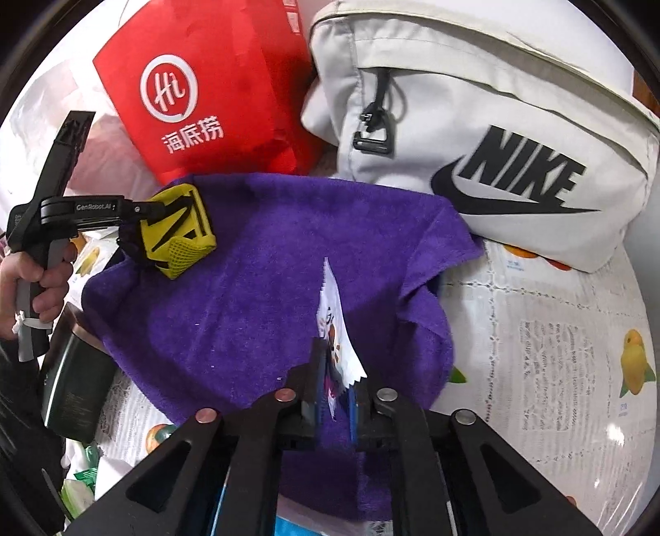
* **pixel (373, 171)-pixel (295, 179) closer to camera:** pixel (373, 171)
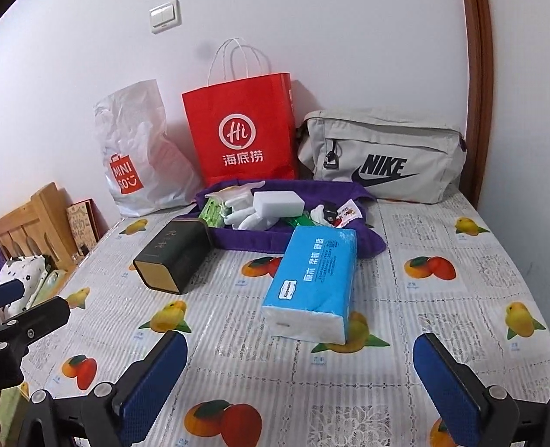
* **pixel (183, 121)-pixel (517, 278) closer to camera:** pixel (517, 278)
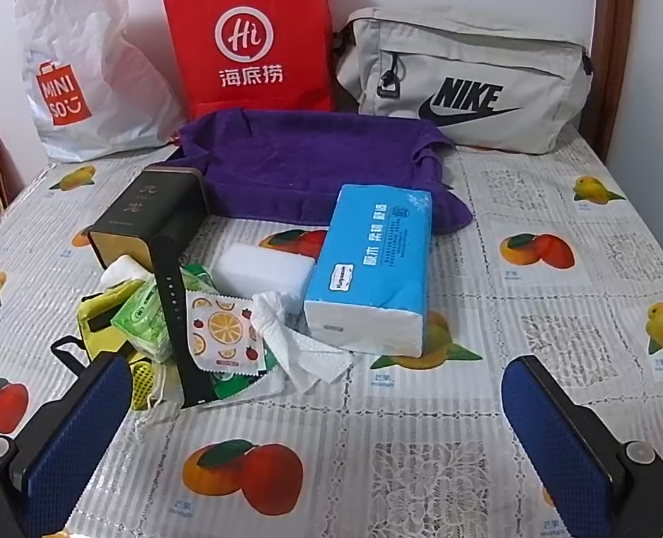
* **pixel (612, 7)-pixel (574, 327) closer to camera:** pixel (574, 327)
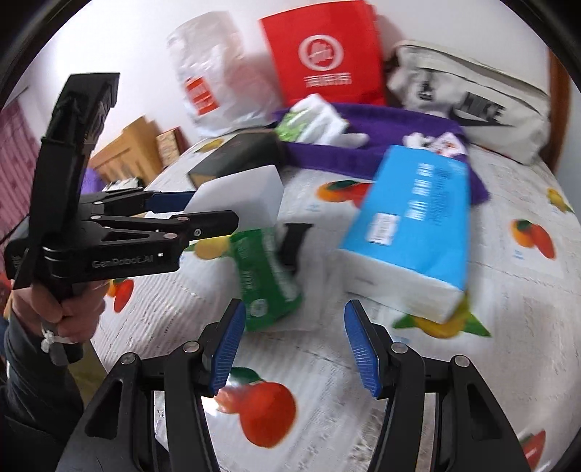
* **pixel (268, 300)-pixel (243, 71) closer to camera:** pixel (268, 300)
